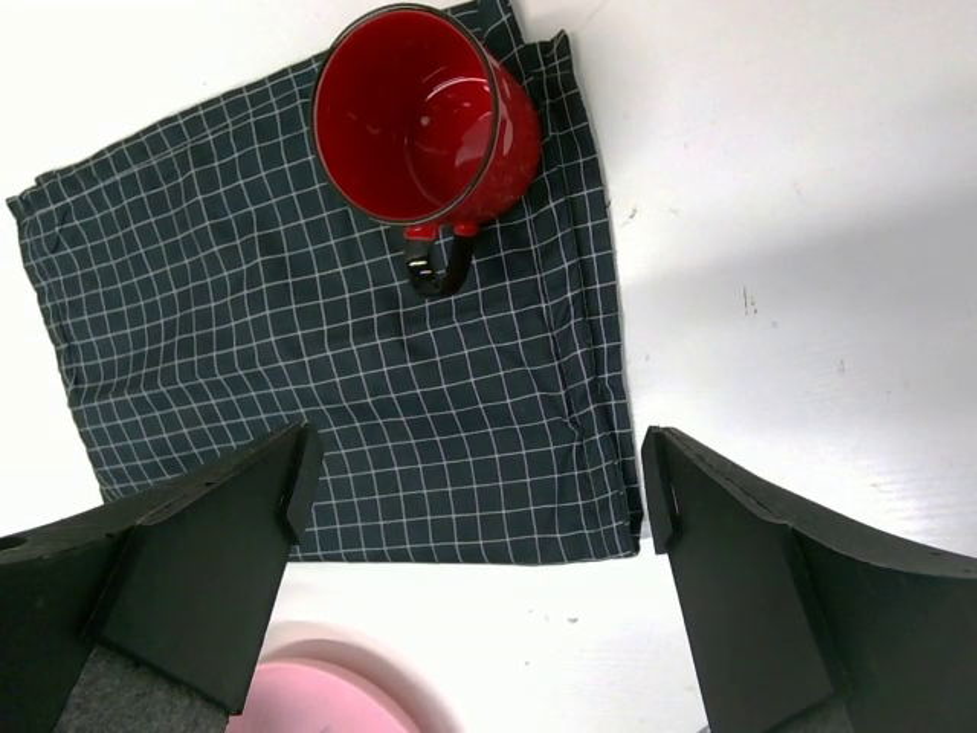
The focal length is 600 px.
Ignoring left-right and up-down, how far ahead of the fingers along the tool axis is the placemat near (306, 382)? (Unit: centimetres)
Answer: Roughly 15.3 cm.
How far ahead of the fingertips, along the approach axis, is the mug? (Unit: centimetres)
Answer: Still 22.7 cm.
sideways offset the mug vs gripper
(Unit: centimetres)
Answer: Best guess: 3.8 cm to the left.
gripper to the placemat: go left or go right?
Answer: Left.
